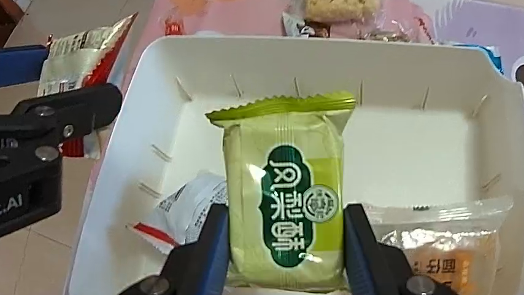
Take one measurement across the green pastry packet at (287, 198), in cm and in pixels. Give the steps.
True size ≈ 6.2 cm
Edge pixels: (280, 96), (295, 289)
Apparent size = √((295 - 280)² + (289 - 96)²) = 194 px
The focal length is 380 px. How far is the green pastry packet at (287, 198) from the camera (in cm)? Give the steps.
Distance from the camera = focal length · true size / apparent size = 380 · 6.2 / 194 = 12.1 cm
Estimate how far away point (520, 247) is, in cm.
20.3
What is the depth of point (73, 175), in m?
1.128
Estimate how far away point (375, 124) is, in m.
0.338
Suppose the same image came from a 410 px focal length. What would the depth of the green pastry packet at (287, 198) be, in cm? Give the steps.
Distance from the camera = focal length · true size / apparent size = 410 · 6.2 / 194 = 13.1 cm
